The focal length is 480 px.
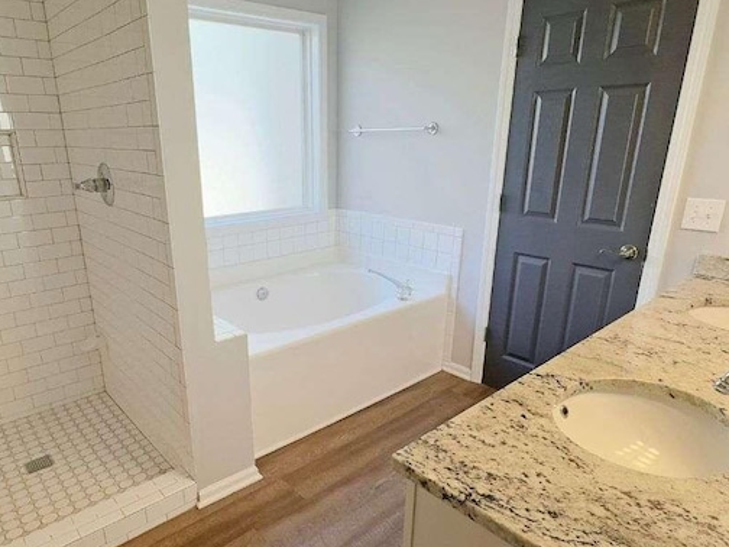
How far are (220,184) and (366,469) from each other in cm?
195

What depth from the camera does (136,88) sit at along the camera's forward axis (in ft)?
5.15

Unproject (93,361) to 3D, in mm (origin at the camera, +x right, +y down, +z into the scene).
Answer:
(-1464, 477, 2588)

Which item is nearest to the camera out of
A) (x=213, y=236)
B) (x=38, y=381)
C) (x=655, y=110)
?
(x=655, y=110)

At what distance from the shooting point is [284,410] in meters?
2.23

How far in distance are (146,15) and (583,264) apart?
6.67 ft

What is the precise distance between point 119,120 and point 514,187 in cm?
183

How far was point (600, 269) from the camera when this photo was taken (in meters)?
2.27

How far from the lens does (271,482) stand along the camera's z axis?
2.02 m

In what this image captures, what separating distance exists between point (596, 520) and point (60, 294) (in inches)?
101

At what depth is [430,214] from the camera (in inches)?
116

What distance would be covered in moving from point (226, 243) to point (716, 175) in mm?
2516

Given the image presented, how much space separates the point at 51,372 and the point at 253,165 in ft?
5.48

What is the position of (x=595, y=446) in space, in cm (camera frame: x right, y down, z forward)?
(50, 38, 102)

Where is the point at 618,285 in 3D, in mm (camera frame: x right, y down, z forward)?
(1185, 60, 2221)

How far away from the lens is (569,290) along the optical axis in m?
2.40

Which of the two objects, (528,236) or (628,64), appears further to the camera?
(528,236)

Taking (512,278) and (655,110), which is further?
(512,278)

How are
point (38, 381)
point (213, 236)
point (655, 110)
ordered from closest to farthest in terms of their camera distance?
point (655, 110) < point (38, 381) < point (213, 236)

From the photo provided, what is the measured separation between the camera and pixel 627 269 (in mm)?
2178

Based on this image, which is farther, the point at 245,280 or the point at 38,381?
the point at 245,280

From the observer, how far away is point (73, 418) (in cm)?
238

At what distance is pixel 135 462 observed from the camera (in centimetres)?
202
